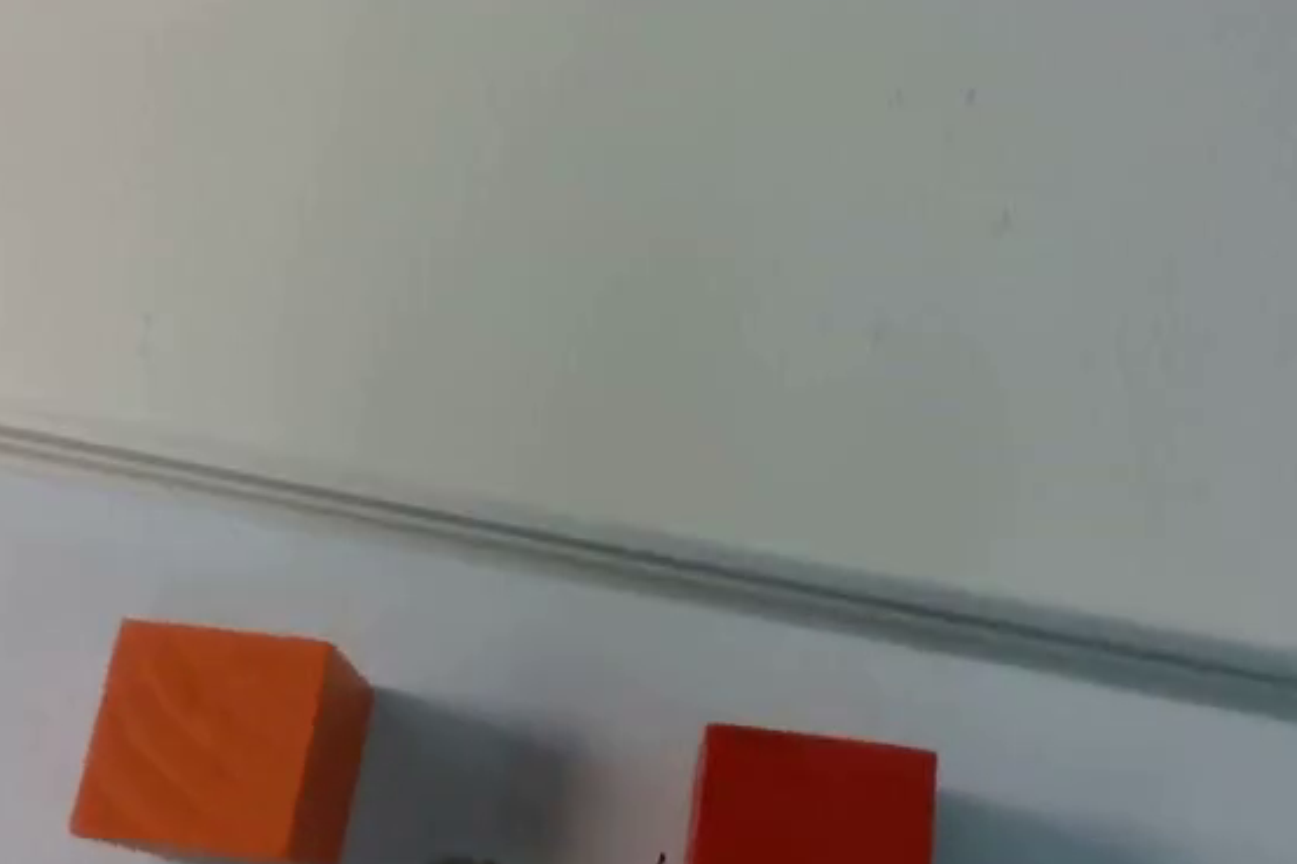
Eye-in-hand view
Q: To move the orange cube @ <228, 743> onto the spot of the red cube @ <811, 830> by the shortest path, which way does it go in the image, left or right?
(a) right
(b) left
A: a
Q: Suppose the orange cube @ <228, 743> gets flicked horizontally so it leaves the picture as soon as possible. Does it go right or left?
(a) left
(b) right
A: a
